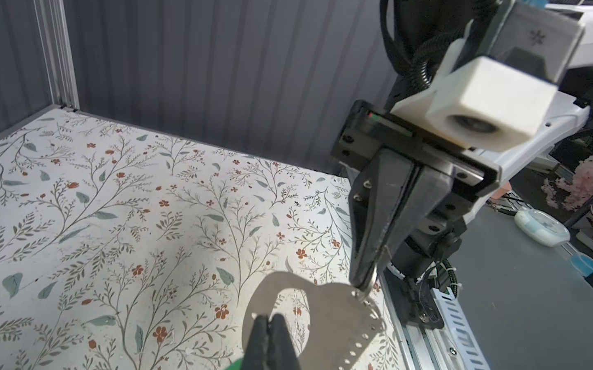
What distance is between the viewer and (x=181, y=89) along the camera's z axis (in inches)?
24.99

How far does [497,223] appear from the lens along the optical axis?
75.3 cm

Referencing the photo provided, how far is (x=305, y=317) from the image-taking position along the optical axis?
1.292 ft

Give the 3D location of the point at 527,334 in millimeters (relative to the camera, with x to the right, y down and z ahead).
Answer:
(369, 225, 501)

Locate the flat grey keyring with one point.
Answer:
[334, 310]

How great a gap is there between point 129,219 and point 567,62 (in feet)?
1.58

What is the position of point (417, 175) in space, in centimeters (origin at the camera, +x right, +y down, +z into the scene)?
(7.3, -0.6, 17.8)

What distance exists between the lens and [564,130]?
396mm

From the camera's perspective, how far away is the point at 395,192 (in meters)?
0.18

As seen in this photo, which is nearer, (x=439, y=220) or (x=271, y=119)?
(x=439, y=220)

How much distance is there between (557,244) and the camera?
28.97 inches

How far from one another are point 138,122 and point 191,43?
0.25 m

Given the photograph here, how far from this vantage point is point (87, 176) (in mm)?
451

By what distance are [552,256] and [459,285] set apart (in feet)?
1.16

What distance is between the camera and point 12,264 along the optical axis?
311mm

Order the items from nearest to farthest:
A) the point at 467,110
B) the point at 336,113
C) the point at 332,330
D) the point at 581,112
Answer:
1. the point at 467,110
2. the point at 332,330
3. the point at 581,112
4. the point at 336,113

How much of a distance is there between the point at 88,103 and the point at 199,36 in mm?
344

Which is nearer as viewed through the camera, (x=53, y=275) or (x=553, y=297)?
(x=53, y=275)
